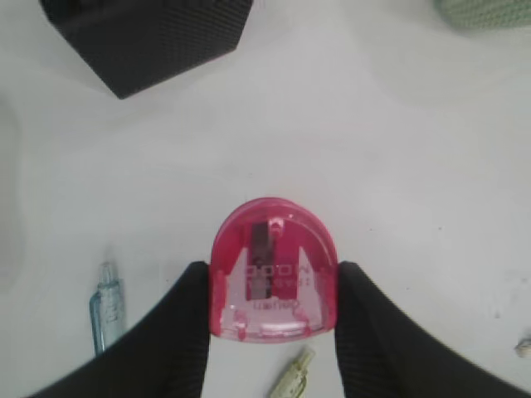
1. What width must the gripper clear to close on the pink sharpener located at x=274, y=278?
3.6 cm
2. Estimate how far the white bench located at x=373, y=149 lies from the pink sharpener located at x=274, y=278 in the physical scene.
15.5 cm
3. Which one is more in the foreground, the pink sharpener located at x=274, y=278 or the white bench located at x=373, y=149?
the pink sharpener
